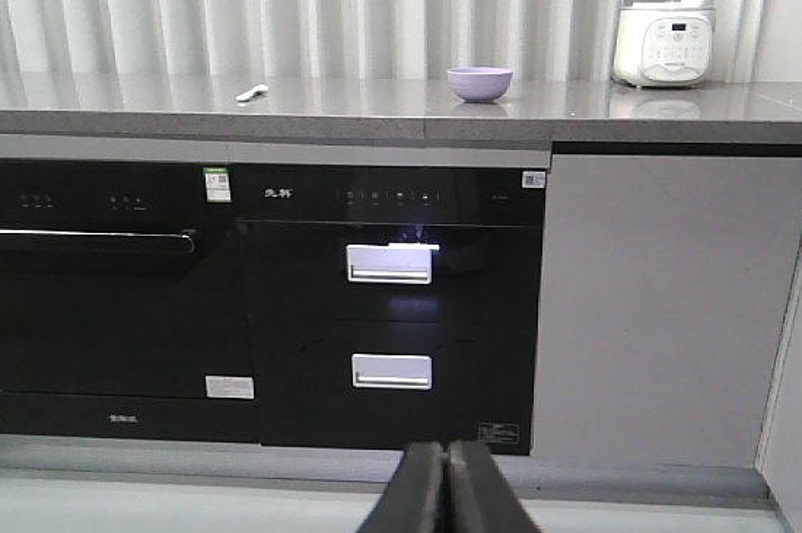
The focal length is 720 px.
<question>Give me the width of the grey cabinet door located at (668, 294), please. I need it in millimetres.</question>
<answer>The grey cabinet door located at (668, 294): about 459 mm.</answer>
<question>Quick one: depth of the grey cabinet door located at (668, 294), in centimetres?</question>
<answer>Approximately 138.0 cm.</answer>
